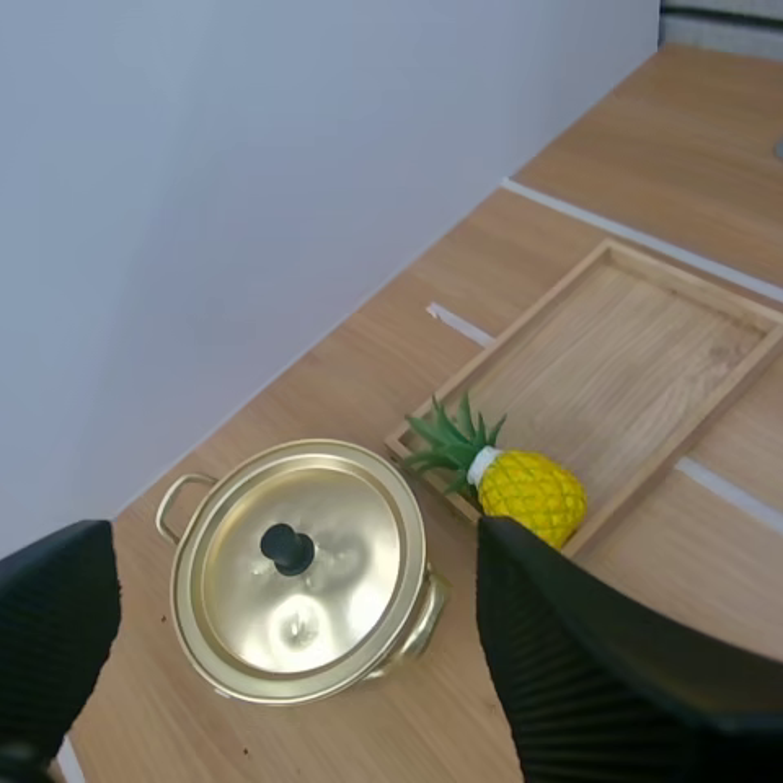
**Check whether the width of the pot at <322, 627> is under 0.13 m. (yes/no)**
no

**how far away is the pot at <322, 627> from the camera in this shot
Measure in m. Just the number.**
0.371

